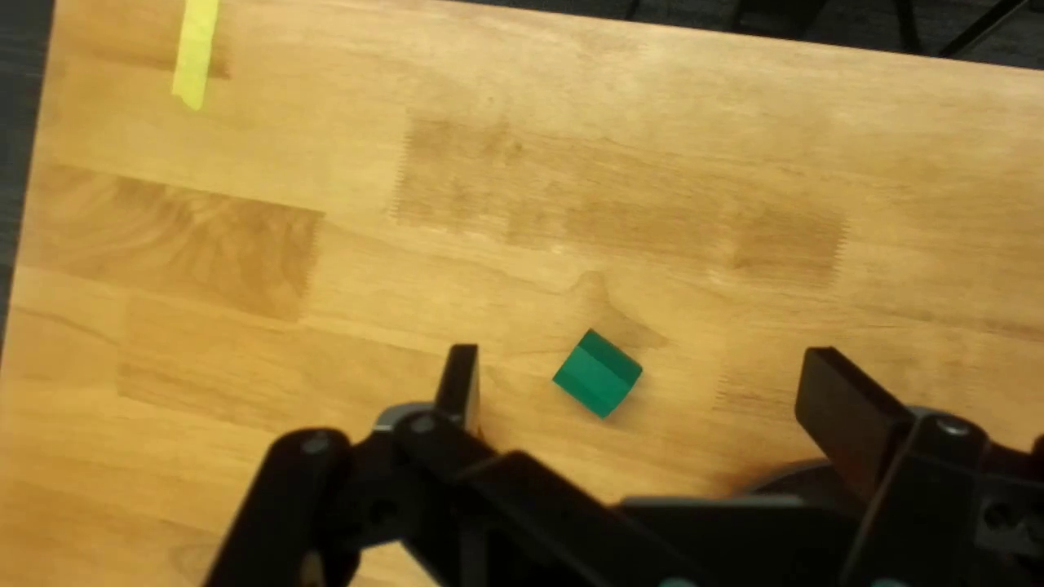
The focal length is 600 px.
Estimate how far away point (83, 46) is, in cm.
42.3
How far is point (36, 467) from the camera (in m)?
0.434
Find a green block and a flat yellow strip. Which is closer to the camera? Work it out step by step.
Green block: at (597, 373), depth ≈ 33.1 cm
Flat yellow strip: at (195, 53), depth ≈ 41.0 cm
Comparison: 33.1 < 41.0
Closer to the camera: green block
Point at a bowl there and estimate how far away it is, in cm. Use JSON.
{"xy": [786, 480], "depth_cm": 34.2}
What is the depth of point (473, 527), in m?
0.095
